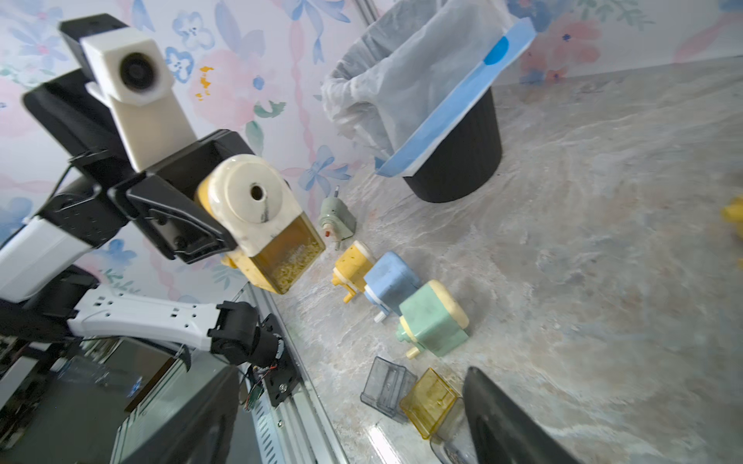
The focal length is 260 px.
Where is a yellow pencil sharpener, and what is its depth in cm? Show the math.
Location: (243, 194)
Edge pixels: (218, 165), (292, 283)
Apparent size = sqrt((292 - 218)^2 + (283 - 165)^2) = 139 px
Physical size: about 8.3 cm
Depth = focal length * physical size / apparent size = 260 * 8.3 / 139 = 15.5 cm
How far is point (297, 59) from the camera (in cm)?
68.4
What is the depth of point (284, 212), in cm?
17.3
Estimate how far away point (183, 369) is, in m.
0.74
